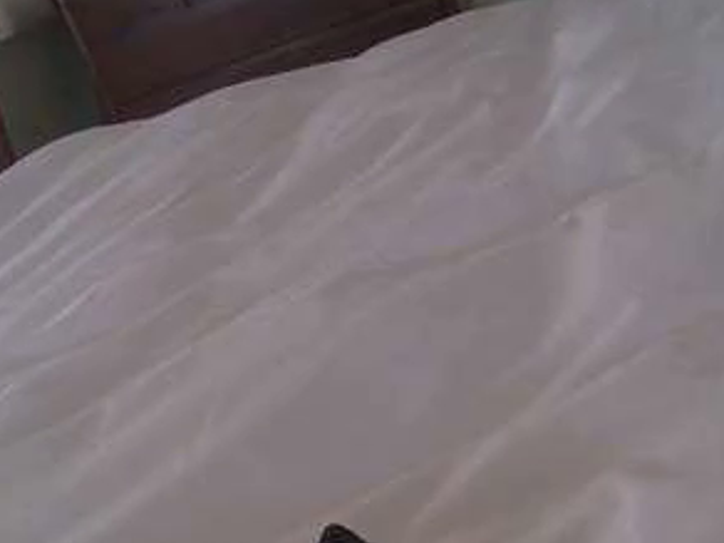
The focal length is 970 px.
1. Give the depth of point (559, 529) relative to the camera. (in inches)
14.4
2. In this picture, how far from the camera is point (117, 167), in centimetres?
118.9
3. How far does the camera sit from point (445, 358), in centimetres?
50.6
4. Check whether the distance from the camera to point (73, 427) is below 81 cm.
Yes
